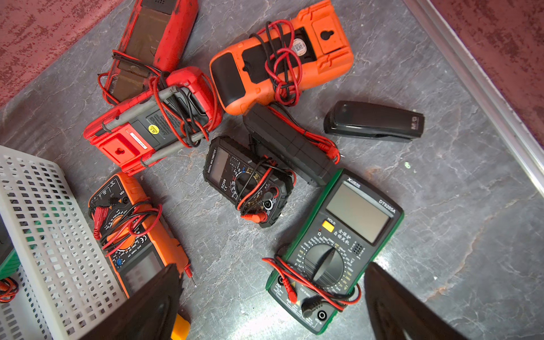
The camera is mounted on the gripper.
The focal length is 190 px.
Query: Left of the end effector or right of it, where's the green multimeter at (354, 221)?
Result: It's right for the green multimeter at (354, 221).
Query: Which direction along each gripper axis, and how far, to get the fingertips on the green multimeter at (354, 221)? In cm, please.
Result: You'd move 9.7 cm right, 6.4 cm down and 11.0 cm forward.
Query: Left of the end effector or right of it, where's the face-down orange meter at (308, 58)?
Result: It's right for the face-down orange meter at (308, 58).
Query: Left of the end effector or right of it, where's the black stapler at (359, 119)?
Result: It's right for the black stapler at (359, 119).
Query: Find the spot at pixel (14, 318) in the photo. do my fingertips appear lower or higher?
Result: The fingertips are higher in the photo.
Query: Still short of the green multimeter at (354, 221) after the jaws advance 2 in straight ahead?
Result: yep
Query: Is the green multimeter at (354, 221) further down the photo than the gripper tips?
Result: Nope.
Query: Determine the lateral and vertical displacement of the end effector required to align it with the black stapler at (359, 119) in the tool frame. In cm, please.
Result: The sideways and vertical offset from the gripper's axis to the black stapler at (359, 119) is 9.8 cm right and 3.7 cm up.
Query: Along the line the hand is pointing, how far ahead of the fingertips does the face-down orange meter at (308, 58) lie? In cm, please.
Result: 19.7 cm along the approach axis.
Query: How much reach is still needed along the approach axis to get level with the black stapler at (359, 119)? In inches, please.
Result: 5.8 in more.
